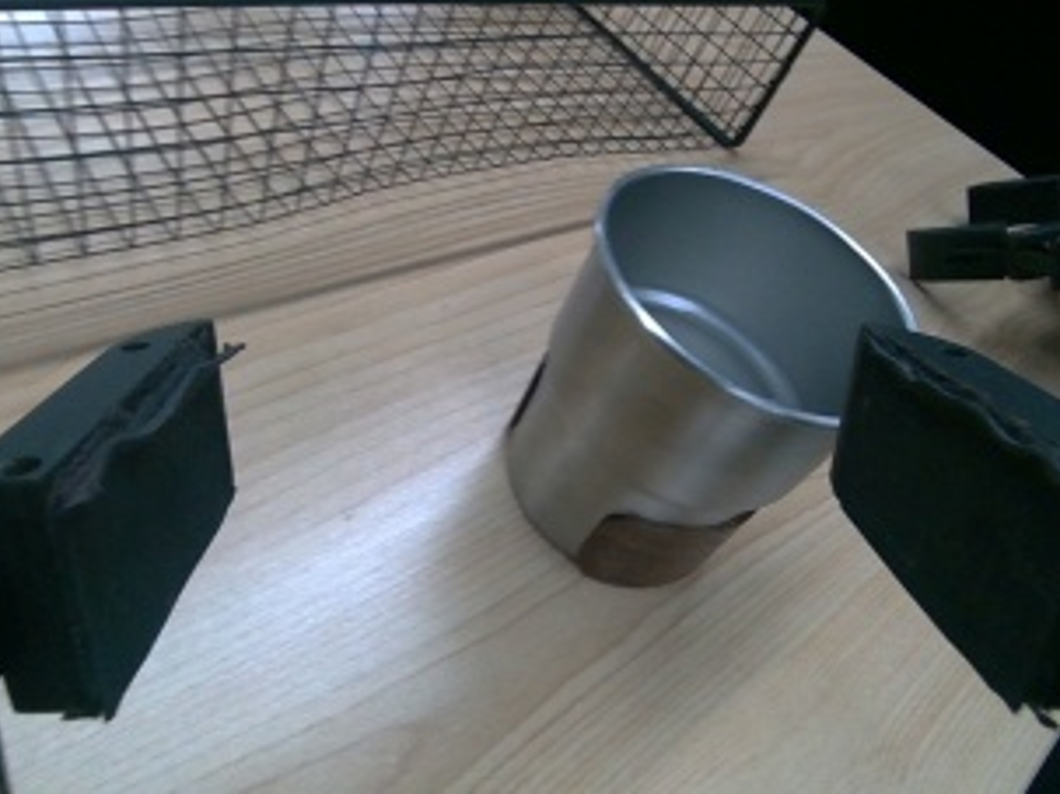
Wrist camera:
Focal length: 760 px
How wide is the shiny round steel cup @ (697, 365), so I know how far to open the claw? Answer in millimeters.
From the image, the width of the shiny round steel cup @ (697, 365) is estimated at 61mm.
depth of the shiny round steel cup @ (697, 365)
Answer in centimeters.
The distance from the camera to the shiny round steel cup @ (697, 365) is 14.0cm.
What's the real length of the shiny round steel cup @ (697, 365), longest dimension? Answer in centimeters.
Along its longest axis, the shiny round steel cup @ (697, 365) measures 10.7cm.
